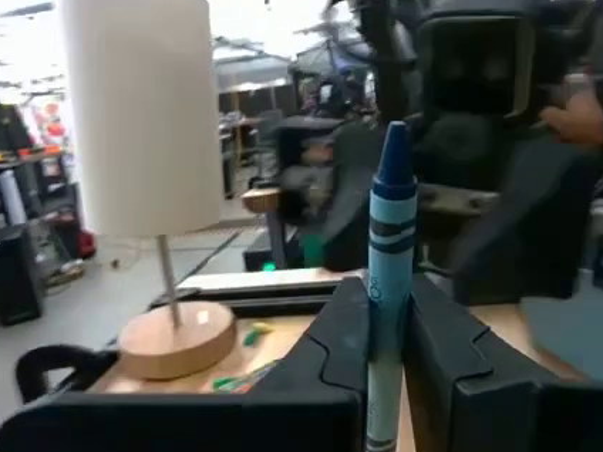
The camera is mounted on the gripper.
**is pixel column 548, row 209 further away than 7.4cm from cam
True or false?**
true

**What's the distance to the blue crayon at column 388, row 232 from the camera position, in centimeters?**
8.5cm

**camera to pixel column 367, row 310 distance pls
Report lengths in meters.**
0.086m

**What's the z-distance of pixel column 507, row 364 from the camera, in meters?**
0.063m

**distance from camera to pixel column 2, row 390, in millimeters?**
2413mm

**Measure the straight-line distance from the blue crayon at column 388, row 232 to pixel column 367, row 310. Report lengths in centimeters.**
1.5cm

